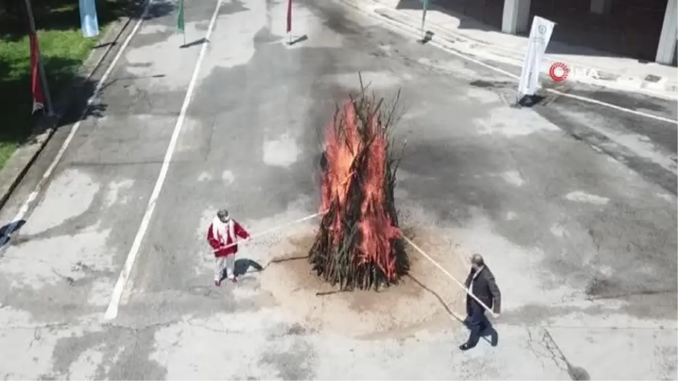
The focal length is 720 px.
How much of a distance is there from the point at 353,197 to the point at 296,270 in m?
1.84

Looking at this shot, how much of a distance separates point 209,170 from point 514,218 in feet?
21.5

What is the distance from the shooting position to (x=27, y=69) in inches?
826

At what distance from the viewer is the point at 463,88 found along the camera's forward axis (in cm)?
2053

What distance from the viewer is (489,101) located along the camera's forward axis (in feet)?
64.1

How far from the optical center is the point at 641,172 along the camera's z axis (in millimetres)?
15547

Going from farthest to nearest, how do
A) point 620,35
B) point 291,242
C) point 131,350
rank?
point 620,35 → point 291,242 → point 131,350

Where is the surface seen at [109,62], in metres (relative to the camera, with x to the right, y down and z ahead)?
(-7.24, -4.04, 22.69)

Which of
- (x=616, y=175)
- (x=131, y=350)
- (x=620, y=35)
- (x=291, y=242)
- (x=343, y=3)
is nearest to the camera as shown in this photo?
(x=131, y=350)

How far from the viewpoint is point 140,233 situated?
13375mm

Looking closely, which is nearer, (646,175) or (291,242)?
(291,242)

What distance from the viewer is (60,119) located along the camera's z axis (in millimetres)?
18219

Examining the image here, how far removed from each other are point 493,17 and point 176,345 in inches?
808

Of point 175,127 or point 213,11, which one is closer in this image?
point 175,127

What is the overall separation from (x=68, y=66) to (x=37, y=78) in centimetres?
415

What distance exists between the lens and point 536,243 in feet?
42.5

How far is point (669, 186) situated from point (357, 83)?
30.0 feet

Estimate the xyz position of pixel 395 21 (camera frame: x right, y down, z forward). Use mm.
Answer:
(2132, -6344, 27016)

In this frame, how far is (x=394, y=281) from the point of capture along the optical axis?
11719 millimetres

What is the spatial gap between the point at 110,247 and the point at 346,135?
4978mm

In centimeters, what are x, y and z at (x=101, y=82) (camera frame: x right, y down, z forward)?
(-689, -314, 2091)

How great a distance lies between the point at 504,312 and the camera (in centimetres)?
1114

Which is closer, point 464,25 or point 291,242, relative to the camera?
point 291,242
